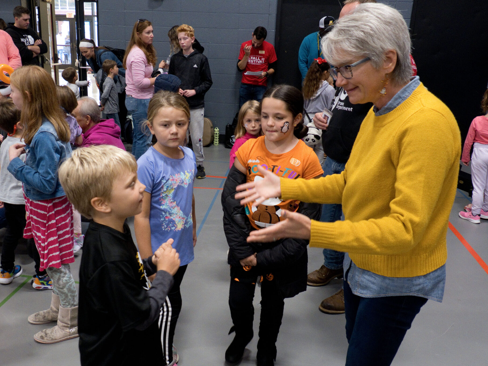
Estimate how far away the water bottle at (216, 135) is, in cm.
740.6
